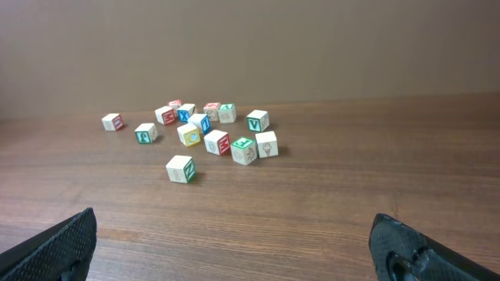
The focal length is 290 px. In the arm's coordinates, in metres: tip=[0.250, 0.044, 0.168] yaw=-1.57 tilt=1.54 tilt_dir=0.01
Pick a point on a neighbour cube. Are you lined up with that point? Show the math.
Neighbour cube: at (188, 131)
Spot straight below the gripper: below the image
Error right in the image ≈ -0.111 m
Error up in the image ≈ 0.383 m
Image right, in the arm's axes = (cos(yaw), sin(yaw)) = (cos(-1.57), sin(-1.57)) = (0.001, -1.000)
Image up, in the arm's axes = (-sin(yaw), cos(yaw)) = (1.000, 0.001)
Move = error right × image right + error up × image up = -0.111 × (0.001, -1.000) + 0.383 × (1.000, 0.001) = (0.383, 0.111) m
New position = tip + move = (0.250, 0.044) + (0.383, 0.111) = (0.633, 0.155) m
Distance to move = √(0.383² + 0.111²) = 0.399 m
Lined up (within 0.02 m)? 0.399 ≥ 0.02, so no
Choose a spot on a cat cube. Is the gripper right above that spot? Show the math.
Cat cube: at (242, 148)
Spot straight below the gripper: below the image
Error right in the image ≈ -0.014 m
Error up in the image ≈ 0.298 m
Image right, in the arm's axes = (cos(yaw), sin(yaw)) = (cos(-1.57), sin(-1.57)) = (0.001, -1.000)
Image up, in the arm's axes = (-sin(yaw), cos(yaw)) = (1.000, 0.001)
Move = error right × image right + error up × image up = -0.014 × (0.001, -1.000) + 0.298 × (1.000, 0.001) = (0.298, 0.014) m
New position = tip + move = (0.250, 0.044) + (0.298, 0.014) = (0.548, 0.058) m
Distance to move = √(0.298² + 0.014²) = 0.298 m
Lined up (within 0.02 m)? 0.298 ≥ 0.02, so no
